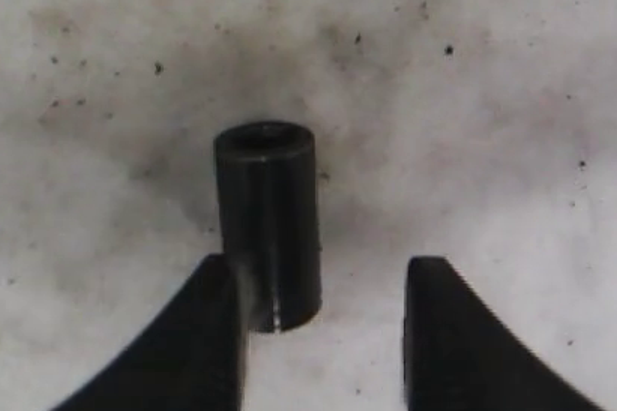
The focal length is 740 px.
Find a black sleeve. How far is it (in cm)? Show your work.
Pixel: (269, 222)
Edges: (262, 120), (278, 330)
Size in pixels = √((278 − 262)² + (330 − 120)²) = 211 px
Physical size ≈ 3.7 cm
Depth = focal length × physical size / size in pixels = 740 × 3.7 / 211 = 13.0 cm
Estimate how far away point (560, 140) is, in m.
0.159
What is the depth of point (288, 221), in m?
0.127
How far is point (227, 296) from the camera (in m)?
0.099
